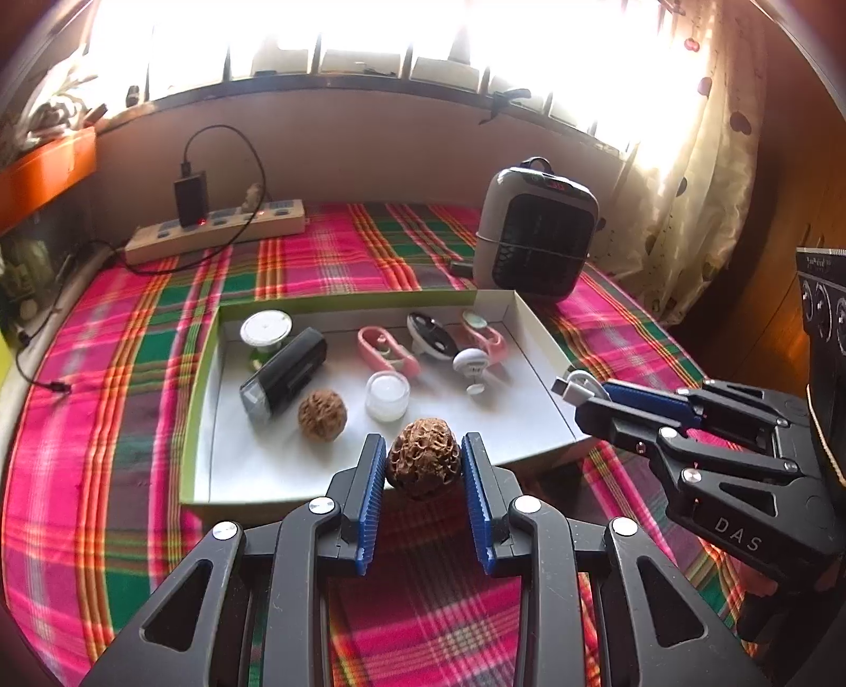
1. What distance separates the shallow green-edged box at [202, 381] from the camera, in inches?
6.2 inches
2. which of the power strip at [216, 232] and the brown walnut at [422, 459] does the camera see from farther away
the power strip
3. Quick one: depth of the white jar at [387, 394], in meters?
0.190 meters
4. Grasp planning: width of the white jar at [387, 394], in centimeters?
2.6 centimeters
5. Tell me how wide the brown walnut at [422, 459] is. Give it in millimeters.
27 millimeters
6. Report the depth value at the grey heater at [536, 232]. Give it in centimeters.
27.0 centimeters
